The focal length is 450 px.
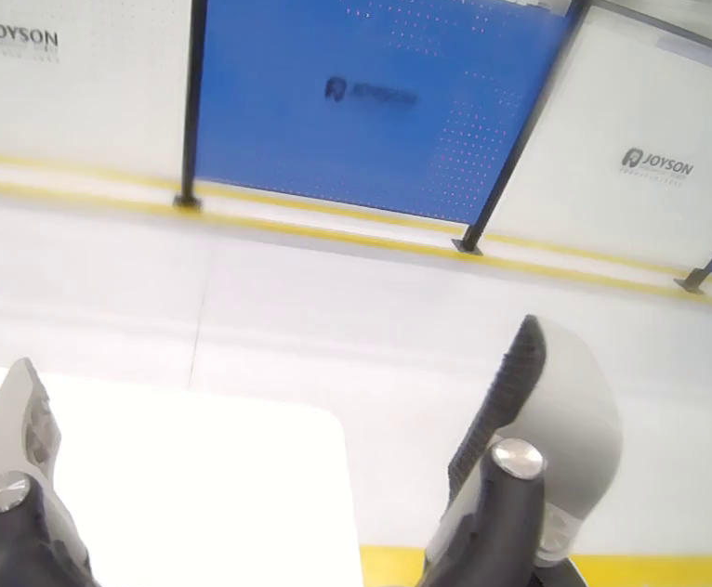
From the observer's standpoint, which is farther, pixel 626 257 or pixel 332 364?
pixel 626 257

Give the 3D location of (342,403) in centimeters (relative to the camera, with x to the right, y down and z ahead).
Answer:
(-3.7, 32.4, 133.0)

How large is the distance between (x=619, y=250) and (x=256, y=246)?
1943mm

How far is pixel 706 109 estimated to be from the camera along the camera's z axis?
2.17 metres

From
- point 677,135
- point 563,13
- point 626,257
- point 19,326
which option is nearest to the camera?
point 19,326

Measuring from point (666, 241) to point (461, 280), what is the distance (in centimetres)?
128.9

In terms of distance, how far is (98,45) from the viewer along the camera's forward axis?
5.381 ft

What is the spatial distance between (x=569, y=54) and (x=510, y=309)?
3.399 feet

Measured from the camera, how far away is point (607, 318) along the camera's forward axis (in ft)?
7.04

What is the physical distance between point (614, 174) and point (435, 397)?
1.55 meters

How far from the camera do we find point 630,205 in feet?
7.96

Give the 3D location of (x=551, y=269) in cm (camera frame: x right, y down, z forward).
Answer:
(94.6, -11.6, 235.7)

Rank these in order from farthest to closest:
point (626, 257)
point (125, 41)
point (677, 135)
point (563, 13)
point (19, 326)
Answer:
point (626, 257), point (677, 135), point (563, 13), point (125, 41), point (19, 326)

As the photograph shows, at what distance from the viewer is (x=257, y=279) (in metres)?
1.69

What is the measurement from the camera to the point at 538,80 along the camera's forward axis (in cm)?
200.1

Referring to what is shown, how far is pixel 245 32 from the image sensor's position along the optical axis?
5.636ft

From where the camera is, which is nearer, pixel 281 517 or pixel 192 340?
pixel 281 517

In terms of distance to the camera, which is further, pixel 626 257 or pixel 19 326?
pixel 626 257

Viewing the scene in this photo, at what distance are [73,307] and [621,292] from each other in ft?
7.95

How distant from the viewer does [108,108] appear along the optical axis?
177.2 centimetres

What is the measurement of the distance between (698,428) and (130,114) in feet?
8.16

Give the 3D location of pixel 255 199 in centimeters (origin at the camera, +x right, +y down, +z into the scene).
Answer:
(-47.1, -45.1, 210.5)

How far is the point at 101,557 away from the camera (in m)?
0.30
